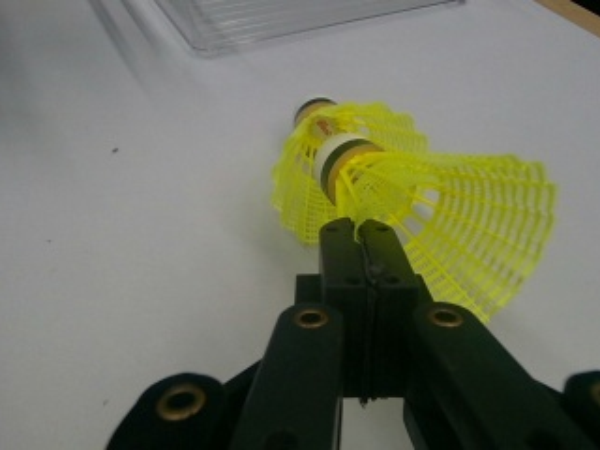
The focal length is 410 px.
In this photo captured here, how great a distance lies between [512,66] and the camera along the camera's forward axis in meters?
0.288

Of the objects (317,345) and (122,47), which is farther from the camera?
(122,47)

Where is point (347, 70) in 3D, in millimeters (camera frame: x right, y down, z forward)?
(32, -101, 265)

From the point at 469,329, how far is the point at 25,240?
17.1 cm

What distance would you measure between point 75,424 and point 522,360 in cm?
15.6

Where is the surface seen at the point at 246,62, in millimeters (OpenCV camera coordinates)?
(-33, -103, 260)

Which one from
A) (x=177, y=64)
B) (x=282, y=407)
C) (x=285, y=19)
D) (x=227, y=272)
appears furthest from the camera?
(x=285, y=19)

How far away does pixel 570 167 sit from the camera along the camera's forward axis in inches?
8.83

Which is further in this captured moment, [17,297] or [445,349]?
[17,297]

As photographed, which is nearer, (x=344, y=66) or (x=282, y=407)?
(x=282, y=407)

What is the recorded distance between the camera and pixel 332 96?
0.804 feet

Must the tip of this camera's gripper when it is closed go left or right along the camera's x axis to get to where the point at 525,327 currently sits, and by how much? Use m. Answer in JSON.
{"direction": "right", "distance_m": 0.077}

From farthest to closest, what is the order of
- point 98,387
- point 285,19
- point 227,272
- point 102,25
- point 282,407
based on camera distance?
point 285,19 > point 102,25 > point 227,272 > point 98,387 > point 282,407

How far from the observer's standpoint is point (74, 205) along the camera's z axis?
7.08 inches

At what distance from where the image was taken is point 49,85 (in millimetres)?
229

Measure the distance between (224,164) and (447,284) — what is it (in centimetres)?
12.1

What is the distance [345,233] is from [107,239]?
0.115 metres

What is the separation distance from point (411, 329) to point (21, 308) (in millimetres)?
144

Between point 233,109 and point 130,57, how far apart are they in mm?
80

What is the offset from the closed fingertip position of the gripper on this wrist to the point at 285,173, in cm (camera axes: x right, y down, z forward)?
(-2.0, -2.9, 6.5)

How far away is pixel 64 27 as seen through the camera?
0.267 m

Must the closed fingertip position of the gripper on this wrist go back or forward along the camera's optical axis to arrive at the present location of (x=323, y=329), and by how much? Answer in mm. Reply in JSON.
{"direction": "back", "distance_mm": 45}

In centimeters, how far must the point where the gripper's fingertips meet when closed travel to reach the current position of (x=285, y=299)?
5.7

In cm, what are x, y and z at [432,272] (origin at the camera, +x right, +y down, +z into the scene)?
(4.6, 1.7, 14.1)

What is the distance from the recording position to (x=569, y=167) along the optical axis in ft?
0.735

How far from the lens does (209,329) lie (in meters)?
0.150

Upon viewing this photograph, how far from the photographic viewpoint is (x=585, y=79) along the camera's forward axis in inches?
11.29
